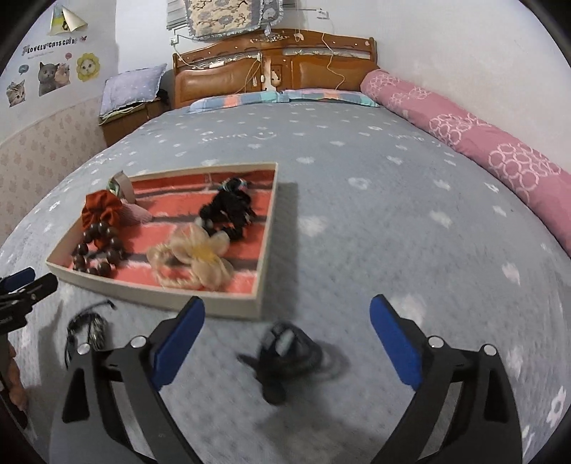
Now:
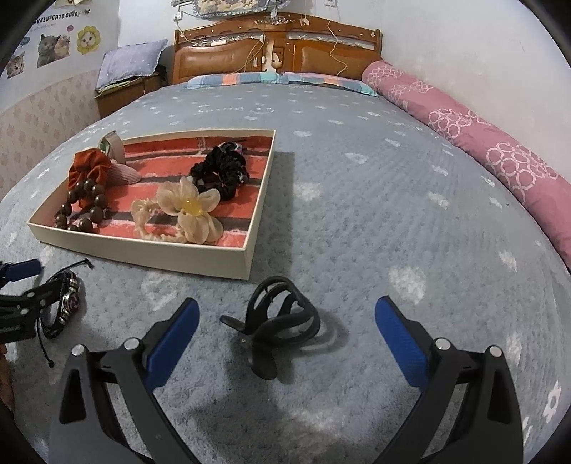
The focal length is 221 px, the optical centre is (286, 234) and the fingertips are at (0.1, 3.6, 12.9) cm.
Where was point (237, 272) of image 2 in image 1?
[249, 313]
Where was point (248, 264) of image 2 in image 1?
[259, 305]
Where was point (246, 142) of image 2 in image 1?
[251, 176]
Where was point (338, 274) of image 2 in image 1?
[341, 307]
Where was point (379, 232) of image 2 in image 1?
[381, 261]
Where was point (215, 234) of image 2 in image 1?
[226, 276]
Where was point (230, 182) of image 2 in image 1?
[237, 226]
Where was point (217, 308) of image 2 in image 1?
[233, 344]
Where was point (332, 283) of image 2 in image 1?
[335, 317]
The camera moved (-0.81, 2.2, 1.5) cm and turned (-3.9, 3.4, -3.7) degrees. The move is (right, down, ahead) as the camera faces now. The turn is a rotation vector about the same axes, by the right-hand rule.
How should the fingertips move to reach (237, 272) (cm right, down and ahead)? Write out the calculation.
Match in image 1: (249, 313)
Lens distortion: too large to triangulate
Depth ≈ 15.0 cm
Right of the camera = (x − centre x) × depth ÷ focal length = (237 − 286) × 15.0 ÷ 221 = -3.3 cm
Down from the camera = (y − centre y) × depth ÷ focal length = (272 − 234) × 15.0 ÷ 221 = 2.6 cm
From the fingertips = (right, down, depth) − fingertips = (-3.3, 2.6, 15.0) − (0.1, 3.6, 12.9) = (-3.4, -1.0, 2.1) cm
Is that point where the fingertips would close? no
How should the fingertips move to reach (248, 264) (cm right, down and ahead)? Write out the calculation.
Match in image 1: (259, 305)
Lens distortion: too large to triangulate
Depth ≈ 15.1 cm
Right of the camera = (x − centre x) × depth ÷ focal length = (248 − 286) × 15.1 ÷ 221 = -2.6 cm
Down from the camera = (y − centre y) × depth ÷ focal length = (264 − 234) × 15.1 ÷ 221 = 2.0 cm
From the fingertips = (right, down, depth) − fingertips = (-2.6, 2.0, 15.1) − (0.1, 3.6, 12.9) = (-2.7, -1.6, 2.2) cm
Is that point where the fingertips would close? no
